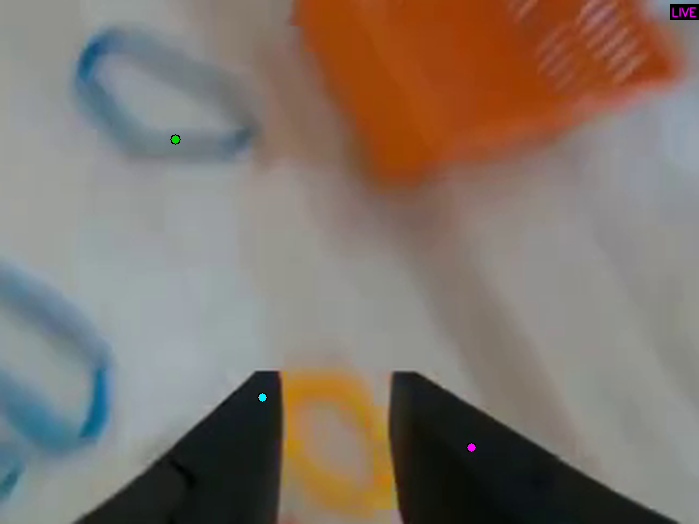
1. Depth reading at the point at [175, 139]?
26.6cm
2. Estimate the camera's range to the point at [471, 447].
7.9cm
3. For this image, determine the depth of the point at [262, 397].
9.2cm
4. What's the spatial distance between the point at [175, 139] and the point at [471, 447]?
21.5cm
